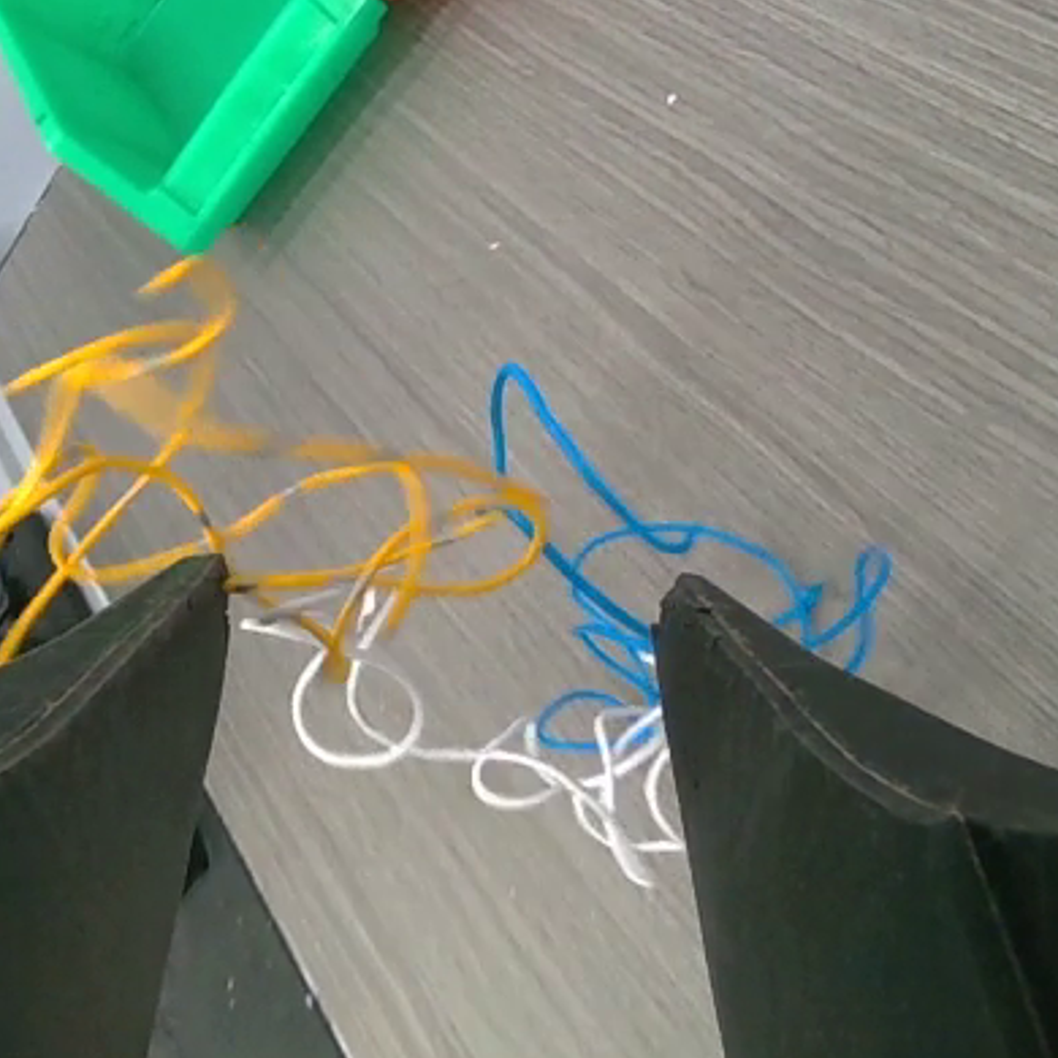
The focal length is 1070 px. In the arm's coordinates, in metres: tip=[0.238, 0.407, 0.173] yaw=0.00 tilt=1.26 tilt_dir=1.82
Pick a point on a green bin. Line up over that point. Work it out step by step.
Green bin: pixel (177, 31)
Spot straight below the gripper: (809, 684)
Error right in the picture ~ -0.261 m
Error up in the picture ~ 0.310 m
Picture right, in the arm's axes = (cos(yaw), sin(yaw)) = (cos(0.00), sin(0.00)) = (1.000, 0.000)
Picture up, in the arm's axes = (-sin(yaw), cos(yaw)) = (0.000, 1.000)
Move = error right * picture right + error up * picture up = -0.261 * (1.000, 0.000) + 0.310 * (0.000, 1.000) = (-0.261, 0.310) m
Target = tip + move = (0.238, 0.407) + (-0.261, 0.310) = (-0.023, 0.717) m
Distance to move = sqrt((-0.261)**2 + 0.310**2) = 0.405 m
Already lined up (within 0.02 m)? 0.405 >= 0.02, so no
